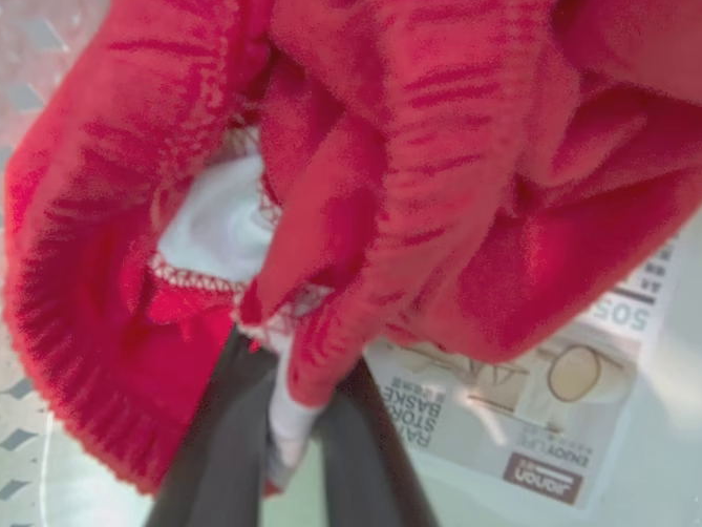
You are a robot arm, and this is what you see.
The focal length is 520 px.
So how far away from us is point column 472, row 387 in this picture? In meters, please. About 0.132 meters.
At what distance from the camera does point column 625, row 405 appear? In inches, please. About 5.2 inches.
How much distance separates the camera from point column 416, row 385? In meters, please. About 0.132 meters.
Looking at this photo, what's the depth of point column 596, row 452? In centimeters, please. About 13.3 centimeters.
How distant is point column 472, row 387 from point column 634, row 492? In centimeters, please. About 4.6 centimeters.
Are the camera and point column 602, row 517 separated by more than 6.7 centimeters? Yes.
